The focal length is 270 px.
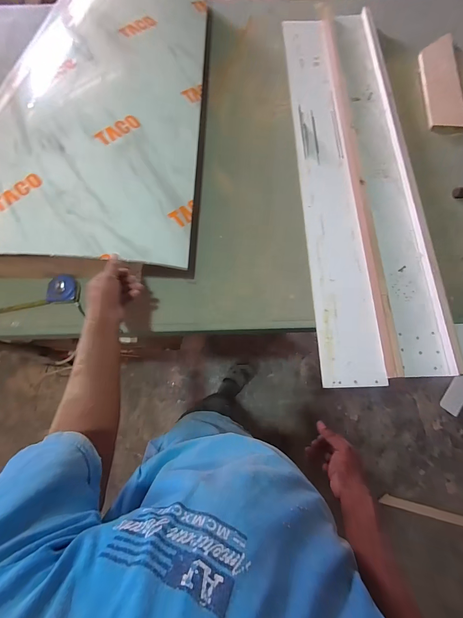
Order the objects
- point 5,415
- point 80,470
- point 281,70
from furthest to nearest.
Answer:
point 5,415 > point 281,70 > point 80,470

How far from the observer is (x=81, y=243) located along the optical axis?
22.77 inches

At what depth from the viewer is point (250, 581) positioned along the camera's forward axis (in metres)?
0.188

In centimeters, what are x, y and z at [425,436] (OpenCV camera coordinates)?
(94.4, 61.7, 131.8)

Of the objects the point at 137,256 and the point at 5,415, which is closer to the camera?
the point at 137,256

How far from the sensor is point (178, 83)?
74.0 centimetres

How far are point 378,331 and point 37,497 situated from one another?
0.635 m

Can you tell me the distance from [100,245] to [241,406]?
3.445ft

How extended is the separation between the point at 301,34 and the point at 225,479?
1.344 m

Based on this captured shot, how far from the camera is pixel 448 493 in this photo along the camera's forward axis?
4.224 ft

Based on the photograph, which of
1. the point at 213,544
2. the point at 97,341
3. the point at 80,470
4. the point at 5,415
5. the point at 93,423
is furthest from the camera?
the point at 5,415

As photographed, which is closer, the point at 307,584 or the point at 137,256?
the point at 307,584

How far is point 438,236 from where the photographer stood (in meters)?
0.687

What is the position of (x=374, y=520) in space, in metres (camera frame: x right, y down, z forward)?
(0.229, 0.337, 0.440)

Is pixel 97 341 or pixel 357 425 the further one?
pixel 357 425

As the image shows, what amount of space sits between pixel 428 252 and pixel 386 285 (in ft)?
0.423

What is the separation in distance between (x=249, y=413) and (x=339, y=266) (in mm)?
951

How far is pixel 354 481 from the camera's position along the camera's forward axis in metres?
0.488

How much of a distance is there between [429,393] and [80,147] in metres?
1.700

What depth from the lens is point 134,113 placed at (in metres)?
0.694

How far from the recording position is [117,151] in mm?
648

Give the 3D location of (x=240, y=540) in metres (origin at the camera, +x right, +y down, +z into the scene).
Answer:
(0.007, 0.175, 0.212)

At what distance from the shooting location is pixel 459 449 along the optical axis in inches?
51.03
